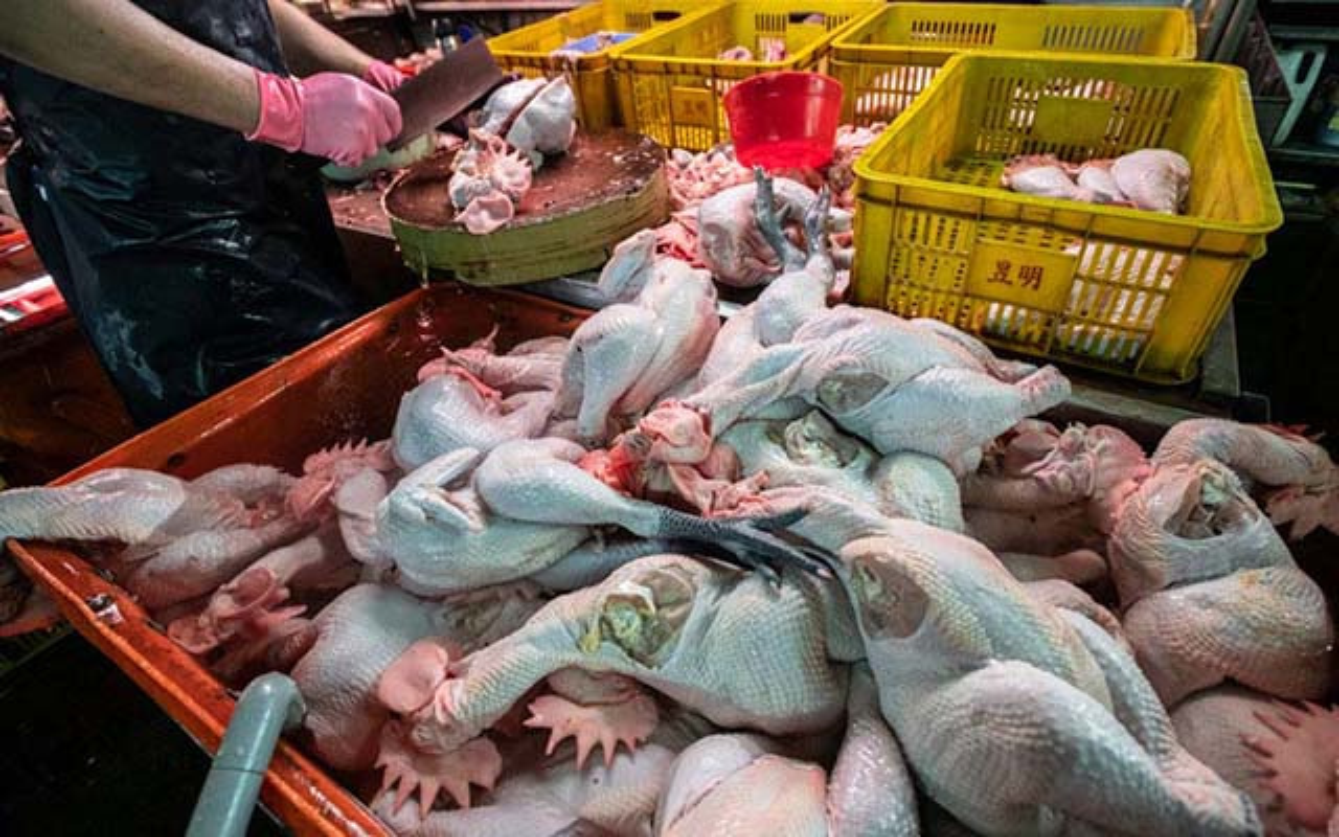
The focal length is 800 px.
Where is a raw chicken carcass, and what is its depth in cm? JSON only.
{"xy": [641, 643], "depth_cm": 67.4}
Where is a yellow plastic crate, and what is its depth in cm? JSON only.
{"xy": [1053, 241], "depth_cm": 83.1}
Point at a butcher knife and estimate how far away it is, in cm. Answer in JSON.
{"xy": [444, 91], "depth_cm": 119.4}
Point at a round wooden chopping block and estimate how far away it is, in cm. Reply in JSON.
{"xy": [542, 218], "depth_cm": 105.8}
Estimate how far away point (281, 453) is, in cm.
101.7
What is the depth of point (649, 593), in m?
0.680
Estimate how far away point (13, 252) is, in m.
1.407
